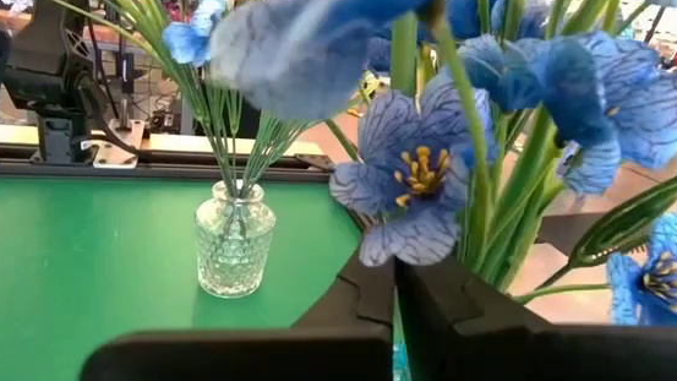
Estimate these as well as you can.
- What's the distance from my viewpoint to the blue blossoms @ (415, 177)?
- 9.2 cm
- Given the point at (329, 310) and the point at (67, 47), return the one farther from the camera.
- the point at (67, 47)
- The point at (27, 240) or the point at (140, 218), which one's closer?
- the point at (27, 240)
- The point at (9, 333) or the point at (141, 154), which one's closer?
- the point at (9, 333)
